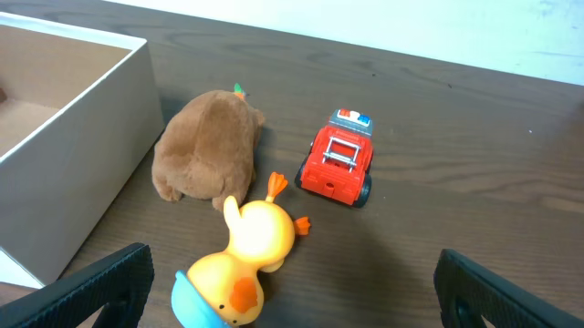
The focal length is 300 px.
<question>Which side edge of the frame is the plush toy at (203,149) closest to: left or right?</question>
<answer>Left</answer>
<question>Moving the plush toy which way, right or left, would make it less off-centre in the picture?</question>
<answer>Right</answer>
